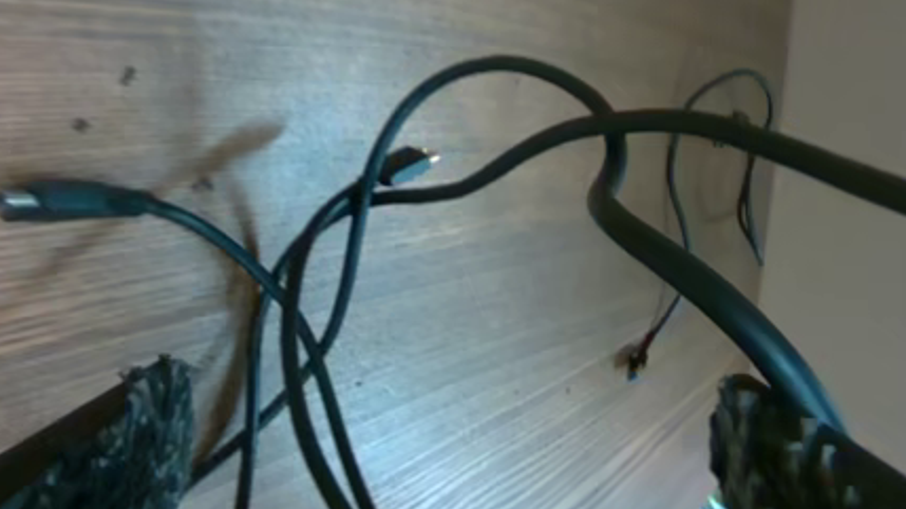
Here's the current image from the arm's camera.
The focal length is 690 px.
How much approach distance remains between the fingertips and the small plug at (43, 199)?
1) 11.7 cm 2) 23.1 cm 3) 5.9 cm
1
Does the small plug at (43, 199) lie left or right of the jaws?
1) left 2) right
1
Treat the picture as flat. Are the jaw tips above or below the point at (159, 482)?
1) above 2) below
1
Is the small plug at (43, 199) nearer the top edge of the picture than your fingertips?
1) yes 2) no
1
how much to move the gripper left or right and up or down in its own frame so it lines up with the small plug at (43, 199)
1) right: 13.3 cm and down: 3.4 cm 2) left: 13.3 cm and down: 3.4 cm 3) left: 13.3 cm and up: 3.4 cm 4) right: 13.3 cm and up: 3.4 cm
2
